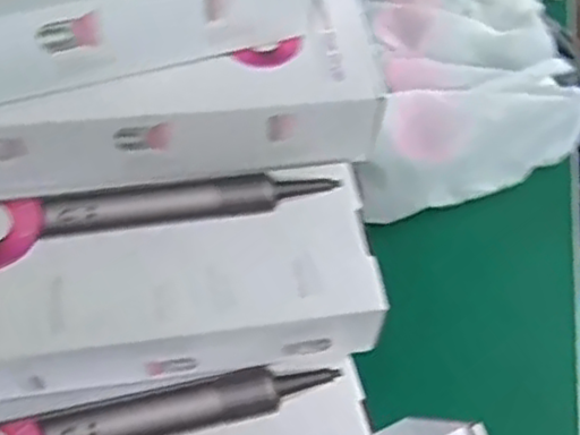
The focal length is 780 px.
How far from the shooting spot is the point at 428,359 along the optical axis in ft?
2.86

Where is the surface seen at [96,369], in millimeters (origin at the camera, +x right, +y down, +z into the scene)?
(-150, 118, 599)

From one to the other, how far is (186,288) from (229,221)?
6.6cm

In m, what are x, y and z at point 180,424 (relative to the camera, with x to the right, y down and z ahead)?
(-0.087, 0.164, 0.613)

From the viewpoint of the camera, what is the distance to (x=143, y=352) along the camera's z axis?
0.60 meters

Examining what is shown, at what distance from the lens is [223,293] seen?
0.58m

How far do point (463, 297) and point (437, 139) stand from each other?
0.18 metres

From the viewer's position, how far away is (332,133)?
623 mm

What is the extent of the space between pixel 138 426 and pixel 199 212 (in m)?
0.17

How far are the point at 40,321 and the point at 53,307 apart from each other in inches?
0.55

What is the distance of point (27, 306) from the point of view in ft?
1.90

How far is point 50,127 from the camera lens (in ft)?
1.90

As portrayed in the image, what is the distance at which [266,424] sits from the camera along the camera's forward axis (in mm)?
618

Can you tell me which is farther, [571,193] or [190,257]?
[571,193]

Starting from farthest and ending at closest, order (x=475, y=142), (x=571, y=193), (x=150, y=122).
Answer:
(x=571, y=193), (x=475, y=142), (x=150, y=122)

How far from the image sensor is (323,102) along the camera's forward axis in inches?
23.51

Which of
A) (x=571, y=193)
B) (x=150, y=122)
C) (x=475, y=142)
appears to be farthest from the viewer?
(x=571, y=193)

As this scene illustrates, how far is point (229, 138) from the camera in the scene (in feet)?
2.01

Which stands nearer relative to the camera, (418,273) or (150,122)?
(150,122)

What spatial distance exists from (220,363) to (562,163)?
52.6 centimetres

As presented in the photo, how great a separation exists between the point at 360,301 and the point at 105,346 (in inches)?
7.59

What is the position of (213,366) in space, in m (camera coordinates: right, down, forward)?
(-0.061, 0.120, 0.623)

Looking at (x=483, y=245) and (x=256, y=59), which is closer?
(x=256, y=59)
